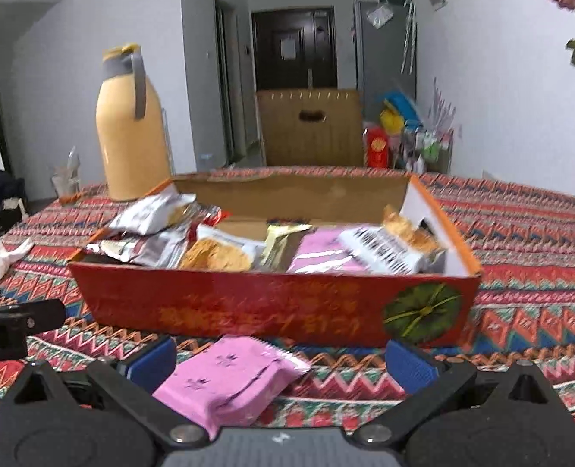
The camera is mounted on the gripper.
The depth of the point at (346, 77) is 427.6 cm.
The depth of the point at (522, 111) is 94.3 cm.
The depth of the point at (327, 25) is 394.5 cm.
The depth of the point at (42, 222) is 53.1 cm.
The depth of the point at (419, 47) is 232.0 cm.
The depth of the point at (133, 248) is 24.8 cm.
